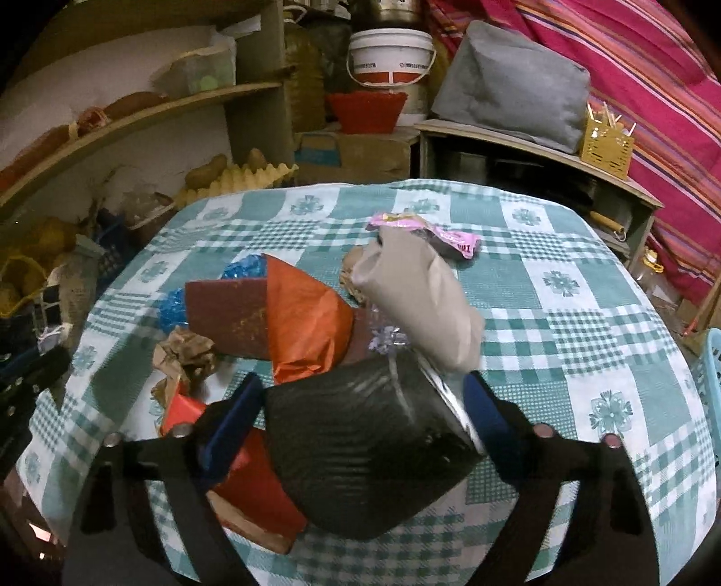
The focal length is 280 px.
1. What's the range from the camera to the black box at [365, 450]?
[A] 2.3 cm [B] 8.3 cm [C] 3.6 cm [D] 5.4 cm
B
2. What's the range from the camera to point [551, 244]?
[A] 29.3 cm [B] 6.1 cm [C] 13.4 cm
A
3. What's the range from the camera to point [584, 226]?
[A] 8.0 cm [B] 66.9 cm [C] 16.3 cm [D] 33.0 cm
D
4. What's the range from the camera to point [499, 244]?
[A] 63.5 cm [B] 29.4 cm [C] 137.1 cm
B
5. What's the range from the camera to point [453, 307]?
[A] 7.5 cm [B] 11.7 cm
B
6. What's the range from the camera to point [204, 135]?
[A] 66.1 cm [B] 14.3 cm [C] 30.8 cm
A
